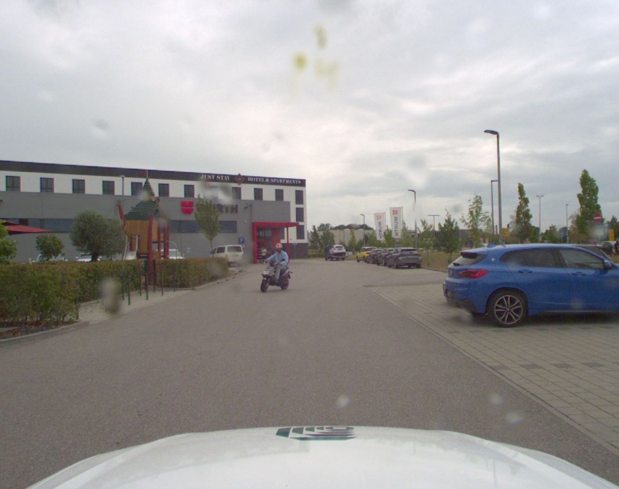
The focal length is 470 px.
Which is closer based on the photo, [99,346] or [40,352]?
[40,352]

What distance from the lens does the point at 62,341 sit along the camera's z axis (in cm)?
768

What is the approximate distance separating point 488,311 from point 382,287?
9256 millimetres

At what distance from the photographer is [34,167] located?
66350 mm

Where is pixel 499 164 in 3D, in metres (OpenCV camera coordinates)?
(7.77, -3.24, 19.44)

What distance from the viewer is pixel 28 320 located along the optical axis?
931cm

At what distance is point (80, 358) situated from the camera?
6517 millimetres

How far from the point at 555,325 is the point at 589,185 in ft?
105

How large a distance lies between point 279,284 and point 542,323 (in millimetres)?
10008

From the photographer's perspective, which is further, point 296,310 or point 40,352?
point 296,310

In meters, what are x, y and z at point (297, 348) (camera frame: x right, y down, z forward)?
(-0.19, 1.54, 7.06)

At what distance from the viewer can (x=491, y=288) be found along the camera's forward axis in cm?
882

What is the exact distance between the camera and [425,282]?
1912 cm

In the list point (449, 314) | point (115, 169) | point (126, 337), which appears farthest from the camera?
point (115, 169)

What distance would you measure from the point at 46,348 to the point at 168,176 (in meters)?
71.9

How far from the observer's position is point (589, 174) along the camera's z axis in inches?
1392

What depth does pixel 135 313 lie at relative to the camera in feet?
36.5

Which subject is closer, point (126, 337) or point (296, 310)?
point (126, 337)

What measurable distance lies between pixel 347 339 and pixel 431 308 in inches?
178

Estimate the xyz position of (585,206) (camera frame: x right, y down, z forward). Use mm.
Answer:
(20853, -2834, 35827)

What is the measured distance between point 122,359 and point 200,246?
42.0 metres

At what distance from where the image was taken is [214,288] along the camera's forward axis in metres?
18.7

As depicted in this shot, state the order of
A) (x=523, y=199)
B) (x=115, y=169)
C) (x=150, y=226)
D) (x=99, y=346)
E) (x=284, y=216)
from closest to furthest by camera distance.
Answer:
1. (x=99, y=346)
2. (x=150, y=226)
3. (x=523, y=199)
4. (x=284, y=216)
5. (x=115, y=169)
